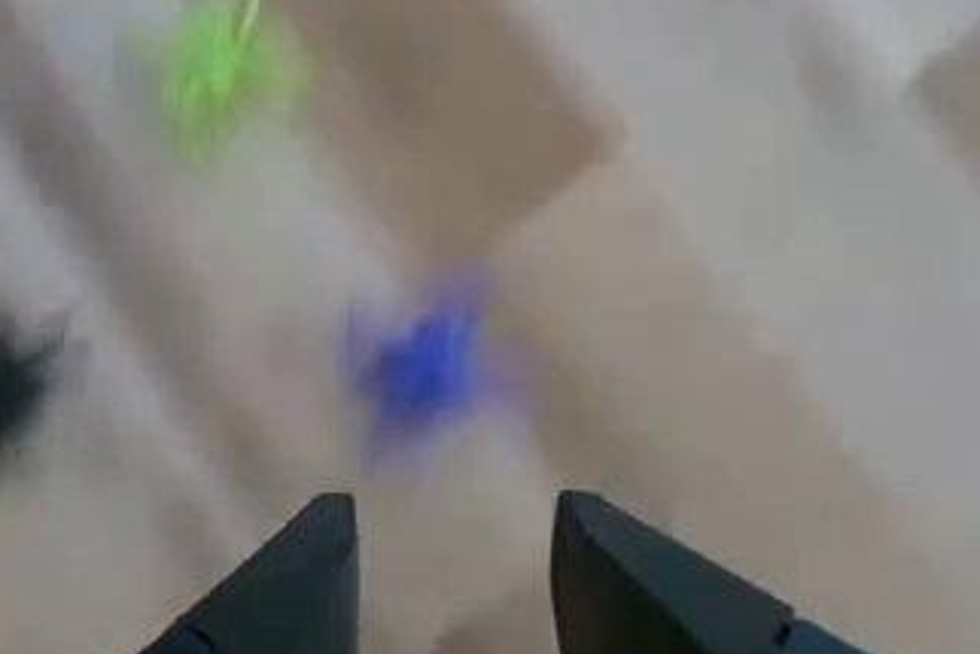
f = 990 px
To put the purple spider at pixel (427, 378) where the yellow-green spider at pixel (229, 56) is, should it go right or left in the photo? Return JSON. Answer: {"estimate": "left"}
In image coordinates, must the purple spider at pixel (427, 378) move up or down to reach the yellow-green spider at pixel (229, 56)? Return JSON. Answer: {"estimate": "up"}
